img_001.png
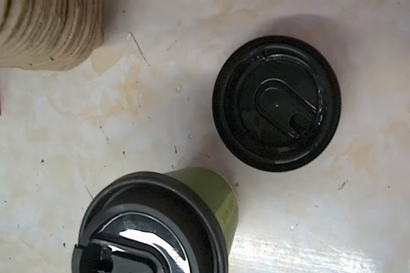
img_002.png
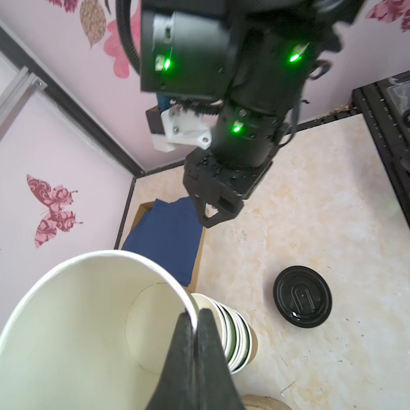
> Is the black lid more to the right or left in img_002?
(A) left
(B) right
B
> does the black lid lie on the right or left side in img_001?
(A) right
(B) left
A
